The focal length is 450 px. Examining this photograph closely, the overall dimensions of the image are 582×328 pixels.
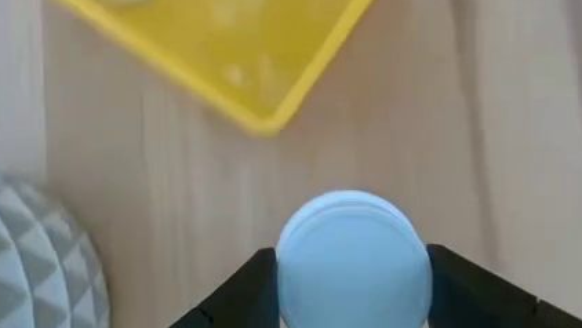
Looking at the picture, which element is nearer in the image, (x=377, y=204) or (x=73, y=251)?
(x=377, y=204)

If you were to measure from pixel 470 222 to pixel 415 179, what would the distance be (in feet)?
0.087

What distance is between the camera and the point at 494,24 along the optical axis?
0.180 metres

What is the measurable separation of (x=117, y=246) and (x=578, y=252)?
7.07 inches

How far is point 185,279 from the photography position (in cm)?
17.6

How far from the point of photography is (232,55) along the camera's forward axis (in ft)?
0.622

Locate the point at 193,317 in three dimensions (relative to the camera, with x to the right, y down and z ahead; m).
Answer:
(-0.015, 0.024, 0.070)

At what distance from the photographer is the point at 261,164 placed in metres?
0.180

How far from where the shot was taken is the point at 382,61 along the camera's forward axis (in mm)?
182

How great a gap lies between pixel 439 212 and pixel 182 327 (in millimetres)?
127

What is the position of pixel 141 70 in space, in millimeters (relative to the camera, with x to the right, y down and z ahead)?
(-63, -39, 193)

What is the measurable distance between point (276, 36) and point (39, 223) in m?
0.118

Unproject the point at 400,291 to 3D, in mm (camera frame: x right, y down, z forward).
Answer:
(23, 27, 92)

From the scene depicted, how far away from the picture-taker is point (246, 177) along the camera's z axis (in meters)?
0.180

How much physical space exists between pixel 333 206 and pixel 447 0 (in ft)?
0.420

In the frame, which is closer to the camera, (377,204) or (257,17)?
(377,204)

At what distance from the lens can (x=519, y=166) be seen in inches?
6.68

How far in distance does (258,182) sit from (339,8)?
0.080 meters

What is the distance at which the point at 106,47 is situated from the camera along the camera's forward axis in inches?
7.74

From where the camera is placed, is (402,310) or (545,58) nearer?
(402,310)

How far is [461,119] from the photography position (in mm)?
175
